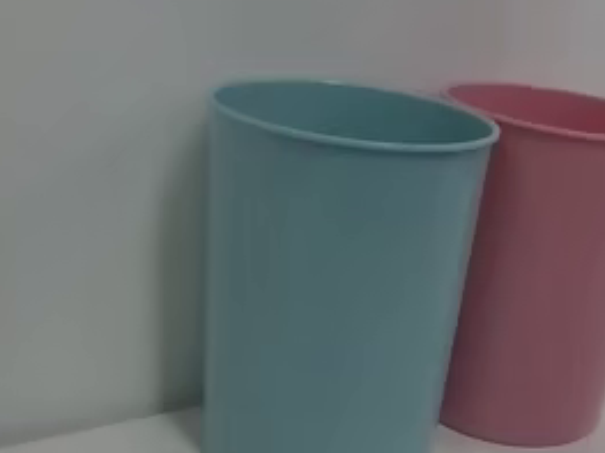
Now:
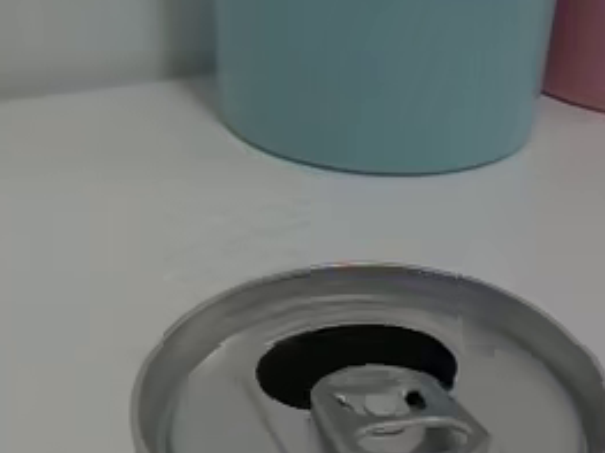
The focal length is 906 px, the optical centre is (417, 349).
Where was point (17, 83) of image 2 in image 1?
[49, 425]
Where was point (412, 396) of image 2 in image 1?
out of view
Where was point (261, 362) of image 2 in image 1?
out of view
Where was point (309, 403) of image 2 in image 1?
out of view
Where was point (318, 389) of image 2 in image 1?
out of view
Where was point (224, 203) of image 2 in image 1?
out of view
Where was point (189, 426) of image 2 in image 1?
out of view
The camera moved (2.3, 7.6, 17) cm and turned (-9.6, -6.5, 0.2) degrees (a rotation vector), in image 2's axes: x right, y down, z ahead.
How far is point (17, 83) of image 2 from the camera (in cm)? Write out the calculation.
Same point in image 1: (49, 425)
Lens distortion: small
With the camera's turn undone = (49, 425) rotated by (9.6, 6.5, -0.2) degrees = (164, 274)
Disparity in y = 274 - 83 = 191 px
Pixels from centre = 274 - 349 = -75 px
Depth = (focal length * move down - pixels from centre * move ahead) / disparity = (906 * 7.6 - (-75) * 17) / 191 = (6885.6 - (-1275)) / 191 = 8160.6 / 191 = 42.7 cm
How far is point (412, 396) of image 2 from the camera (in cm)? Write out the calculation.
Same point in image 1: out of view, so can't triangulate
Depth by eye ~ 10.4 cm
